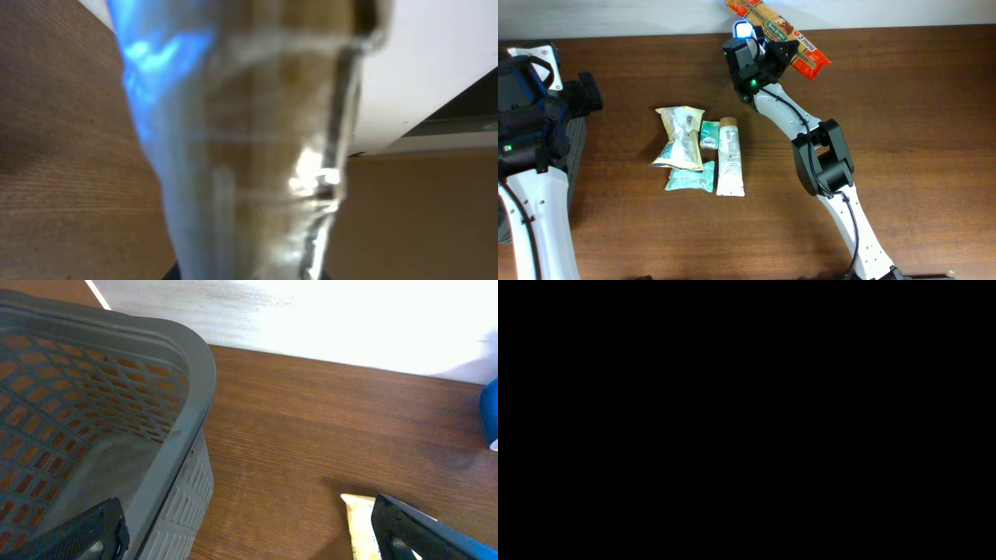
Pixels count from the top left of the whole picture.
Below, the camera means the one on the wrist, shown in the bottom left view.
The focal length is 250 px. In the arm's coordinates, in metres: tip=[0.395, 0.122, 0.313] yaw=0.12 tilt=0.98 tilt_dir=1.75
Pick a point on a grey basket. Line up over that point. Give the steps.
Grey basket: at (116, 396)
Where the gripper would land: (264, 552)
Offset right in the picture ≈ -0.183 m
Offset up in the picture ≈ 0.168 m
Picture right, in the arm's axes = (cos(yaw), sin(yaw)) = (cos(0.12), sin(0.12)) = (0.993, 0.120)
Picture up, in the arm's axes = (-sin(yaw), cos(yaw)) = (-0.120, 0.993)
Move = offset right * picture right + offset up * picture up = -0.183 * (0.993, 0.120) + 0.168 * (-0.120, 0.993) = (-0.202, 0.145) m
Goal = tip + move = (0.395, 0.122) + (-0.202, 0.145) = (0.193, 0.267) m
Length of the move = sqrt((-0.202)^2 + 0.145^2) = 0.249 m
Lined up to begin with (within 0.02 m)? 0.249 >= 0.02, so no
